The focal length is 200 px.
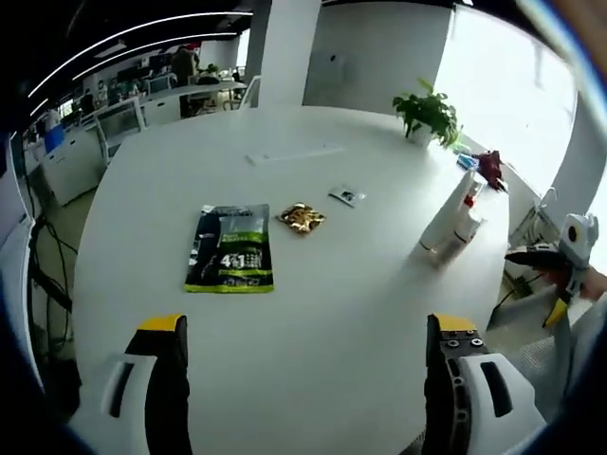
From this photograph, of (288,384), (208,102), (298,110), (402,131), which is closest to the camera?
(288,384)

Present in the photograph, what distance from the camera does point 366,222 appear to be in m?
0.354

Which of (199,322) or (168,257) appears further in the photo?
(168,257)

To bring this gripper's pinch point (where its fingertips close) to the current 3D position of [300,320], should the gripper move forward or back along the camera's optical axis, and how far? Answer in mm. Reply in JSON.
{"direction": "forward", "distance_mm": 91}

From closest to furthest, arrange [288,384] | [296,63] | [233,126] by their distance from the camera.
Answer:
[288,384] → [233,126] → [296,63]

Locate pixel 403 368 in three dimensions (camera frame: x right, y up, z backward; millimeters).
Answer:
(117, -172, -179)

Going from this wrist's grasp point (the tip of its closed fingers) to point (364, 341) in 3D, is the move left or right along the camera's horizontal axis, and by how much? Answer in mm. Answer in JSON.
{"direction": "right", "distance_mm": 71}

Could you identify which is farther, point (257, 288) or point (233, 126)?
point (233, 126)

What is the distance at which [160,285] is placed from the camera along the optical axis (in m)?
0.208

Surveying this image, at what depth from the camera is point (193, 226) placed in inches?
11.38

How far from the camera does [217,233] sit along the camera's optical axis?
28.4 cm

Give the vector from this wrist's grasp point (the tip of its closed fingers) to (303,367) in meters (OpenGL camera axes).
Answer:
(-0.002, -0.099, -0.052)

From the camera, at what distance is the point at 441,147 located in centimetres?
100.9

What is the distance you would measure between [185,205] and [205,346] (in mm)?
252

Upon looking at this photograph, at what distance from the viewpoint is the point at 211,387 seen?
0.461ft

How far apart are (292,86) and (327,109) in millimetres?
1923

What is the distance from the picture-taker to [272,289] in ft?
0.781

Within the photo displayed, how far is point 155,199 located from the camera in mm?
318

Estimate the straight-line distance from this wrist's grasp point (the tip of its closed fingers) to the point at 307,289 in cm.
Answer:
12.5

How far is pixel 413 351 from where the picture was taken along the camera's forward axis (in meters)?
0.195

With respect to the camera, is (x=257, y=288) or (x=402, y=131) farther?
(x=402, y=131)

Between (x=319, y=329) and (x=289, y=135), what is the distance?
0.588 m

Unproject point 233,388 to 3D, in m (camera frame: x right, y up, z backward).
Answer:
(-0.076, -0.166, -0.146)

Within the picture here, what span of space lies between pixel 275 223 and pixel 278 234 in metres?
0.024

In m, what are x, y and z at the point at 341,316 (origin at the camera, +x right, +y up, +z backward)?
(0.042, -0.109, -0.226)

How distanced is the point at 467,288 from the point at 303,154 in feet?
1.629

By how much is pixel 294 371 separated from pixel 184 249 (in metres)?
0.222
